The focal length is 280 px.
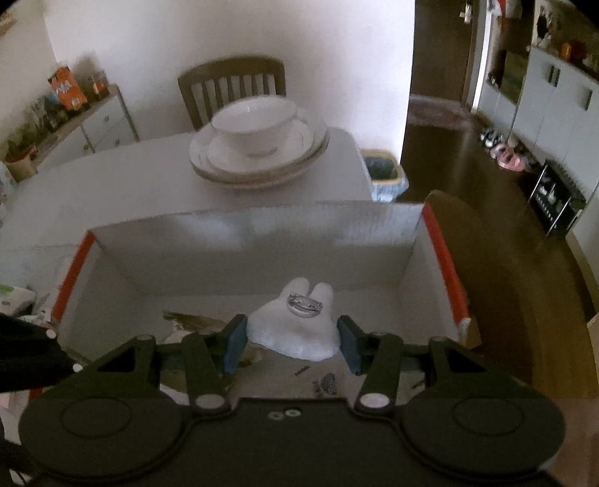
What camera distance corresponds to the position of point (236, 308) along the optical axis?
0.784ft

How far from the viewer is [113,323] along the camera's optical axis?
7.71 inches

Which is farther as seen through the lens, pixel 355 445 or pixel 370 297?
pixel 370 297

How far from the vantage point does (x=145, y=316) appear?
231 millimetres

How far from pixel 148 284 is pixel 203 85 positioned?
909 millimetres

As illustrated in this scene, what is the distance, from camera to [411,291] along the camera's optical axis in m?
0.20

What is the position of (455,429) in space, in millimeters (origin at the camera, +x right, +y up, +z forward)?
(33, -35, 44)

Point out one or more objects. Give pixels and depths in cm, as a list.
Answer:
- wooden chair (232, 86): 84.1 cm
- white rabbit-shaped plush (295, 330): 12.1 cm
- bin (383, 175): 104.2 cm

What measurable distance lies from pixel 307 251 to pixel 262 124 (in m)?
0.19

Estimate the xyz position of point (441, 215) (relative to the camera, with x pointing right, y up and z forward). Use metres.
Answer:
(0.164, 0.055, 0.293)

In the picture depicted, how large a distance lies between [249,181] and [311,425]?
29.2cm

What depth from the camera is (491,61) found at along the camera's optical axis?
55.23 inches

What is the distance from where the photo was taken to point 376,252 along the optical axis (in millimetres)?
206

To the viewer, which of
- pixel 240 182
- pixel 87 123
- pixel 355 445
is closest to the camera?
pixel 355 445

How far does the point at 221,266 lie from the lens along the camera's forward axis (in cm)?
21.7

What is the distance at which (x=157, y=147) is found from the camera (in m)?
0.47

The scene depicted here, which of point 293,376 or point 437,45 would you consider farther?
point 437,45

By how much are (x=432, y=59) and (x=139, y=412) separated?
254.9cm
